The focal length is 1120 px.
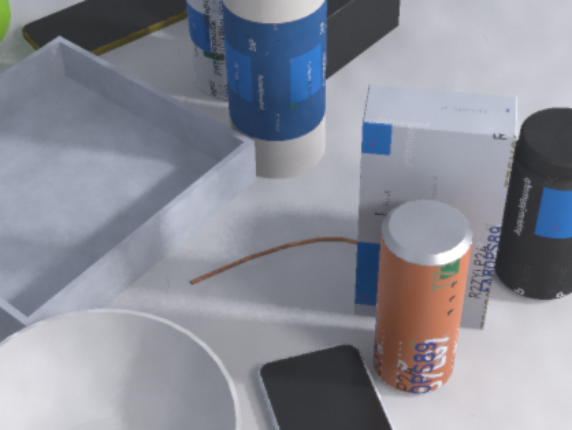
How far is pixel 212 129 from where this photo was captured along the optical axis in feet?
2.866

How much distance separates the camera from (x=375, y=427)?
2.337ft

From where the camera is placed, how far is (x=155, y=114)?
0.916m

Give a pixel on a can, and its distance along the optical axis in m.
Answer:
(420, 295), 0.664 m

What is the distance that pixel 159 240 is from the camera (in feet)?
2.664

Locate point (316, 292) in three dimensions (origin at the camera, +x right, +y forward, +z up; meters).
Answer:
(0.022, 0.802, -0.055)

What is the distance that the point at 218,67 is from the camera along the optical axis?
3.033 ft

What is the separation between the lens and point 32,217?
33.65 inches

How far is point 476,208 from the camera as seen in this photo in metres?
0.695

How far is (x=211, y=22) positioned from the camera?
893 mm

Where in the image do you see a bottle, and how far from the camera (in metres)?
(275, 0), 0.764 metres

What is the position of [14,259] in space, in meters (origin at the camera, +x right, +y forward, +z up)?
(-0.202, 0.824, -0.033)

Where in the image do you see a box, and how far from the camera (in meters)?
(435, 166), 0.675 meters
